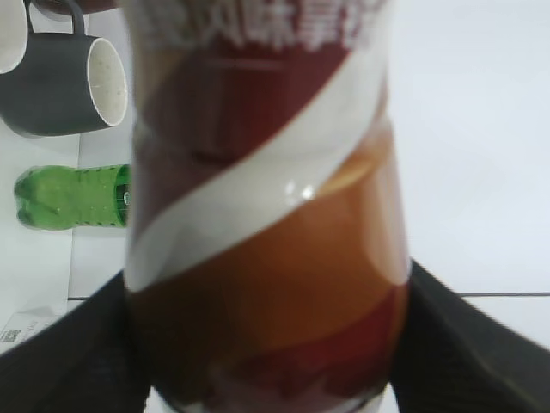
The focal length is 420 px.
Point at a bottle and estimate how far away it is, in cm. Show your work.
Location: (56, 197)
Edge pixels: (71, 168), (71, 227)
Size in the image = 227 − 168 = 59 px
Actual size ≈ 5.5 cm
Distance from the camera = focal length × actual size ÷ size in the image = 420 × 5.5 ÷ 59 = 39.2 cm
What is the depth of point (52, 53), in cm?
34.2
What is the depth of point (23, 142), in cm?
39.0
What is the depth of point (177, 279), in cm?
7.1
